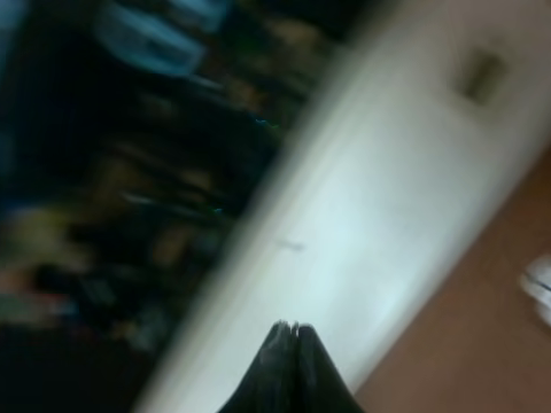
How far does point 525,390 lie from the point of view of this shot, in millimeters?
524

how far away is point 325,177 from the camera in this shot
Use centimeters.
61.9

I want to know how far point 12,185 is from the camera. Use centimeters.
155.1

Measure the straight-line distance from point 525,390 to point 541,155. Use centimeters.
39.7

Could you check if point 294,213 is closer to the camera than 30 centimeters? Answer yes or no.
No.

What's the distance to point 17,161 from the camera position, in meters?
1.518

